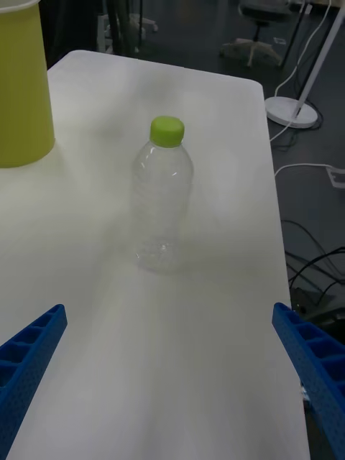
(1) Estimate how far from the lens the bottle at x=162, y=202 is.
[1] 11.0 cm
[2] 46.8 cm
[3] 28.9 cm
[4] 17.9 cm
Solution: 3
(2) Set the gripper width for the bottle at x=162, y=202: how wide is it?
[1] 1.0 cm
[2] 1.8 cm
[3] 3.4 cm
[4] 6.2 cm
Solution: 4
